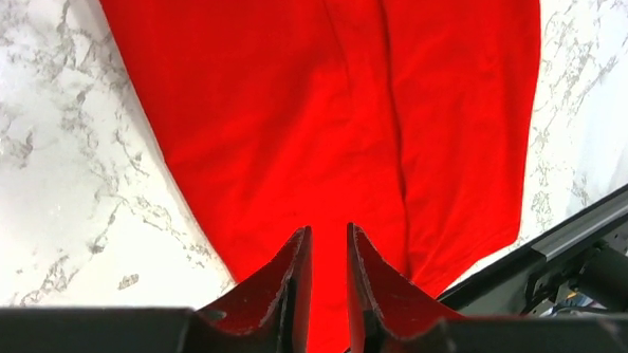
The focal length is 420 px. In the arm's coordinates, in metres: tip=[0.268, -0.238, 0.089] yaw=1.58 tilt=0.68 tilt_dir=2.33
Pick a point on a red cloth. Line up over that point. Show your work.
Red cloth: pixel (331, 77)
Going straight down, the gripper lands at: (250, 164)
Offset right in the picture ≈ 0.044 m
Offset up in the picture ≈ 0.041 m
Picture right, in the arm's axes = (cos(yaw), sin(yaw)) = (cos(1.58), sin(1.58)) = (-0.009, 1.000)
Picture up, in the arm's axes = (-sin(yaw), cos(yaw)) = (-1.000, -0.009)
Move = offset right × picture right + offset up × picture up = 0.044 × (-0.009, 1.000) + 0.041 × (-1.000, -0.009) = (-0.041, 0.044) m
Target = tip + move = (0.268, -0.238) + (-0.041, 0.044) = (0.227, -0.194) m
Distance to move = √((-0.041)² + 0.044²) = 0.060 m
Already lined up (within 0.02 m)? 0.060 ≥ 0.02, so no
